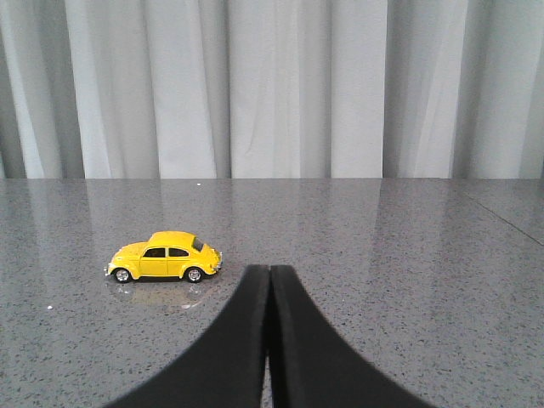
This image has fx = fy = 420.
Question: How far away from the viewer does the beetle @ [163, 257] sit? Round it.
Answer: 0.40m

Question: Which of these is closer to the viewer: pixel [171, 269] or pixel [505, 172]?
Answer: Pixel [171, 269]

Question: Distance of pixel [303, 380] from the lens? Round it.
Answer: 0.06m

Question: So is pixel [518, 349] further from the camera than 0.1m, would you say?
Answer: Yes

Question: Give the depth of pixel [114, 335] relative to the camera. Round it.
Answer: 0.33m

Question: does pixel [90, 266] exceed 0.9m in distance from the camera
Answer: No

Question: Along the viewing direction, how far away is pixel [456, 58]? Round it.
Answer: 0.71m

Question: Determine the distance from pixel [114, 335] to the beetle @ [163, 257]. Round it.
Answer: 0.09m

